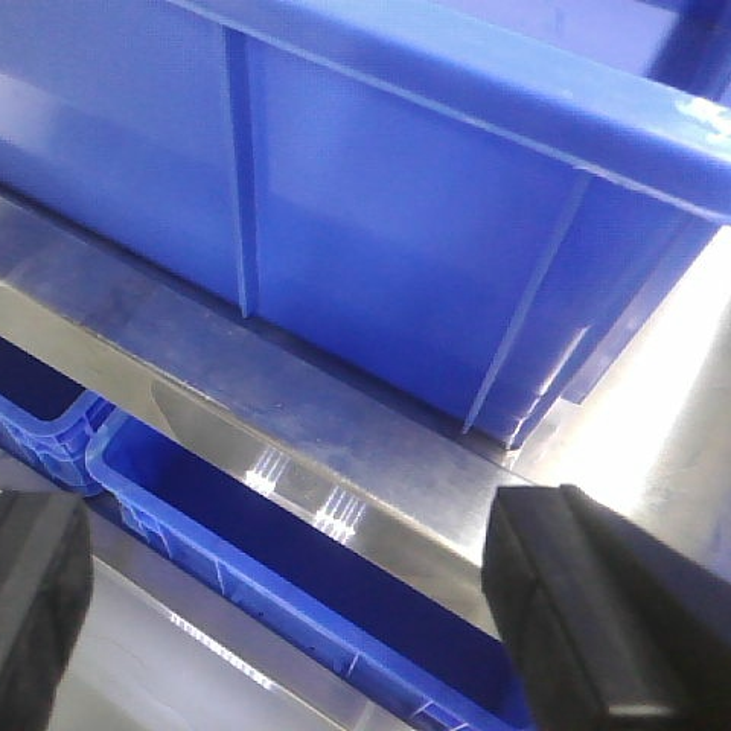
- In the image from the wrist camera, what shift lines the gripper up on the blue bin at [453, 191]? A rough figure will do.
- right 4 cm; up 4 cm
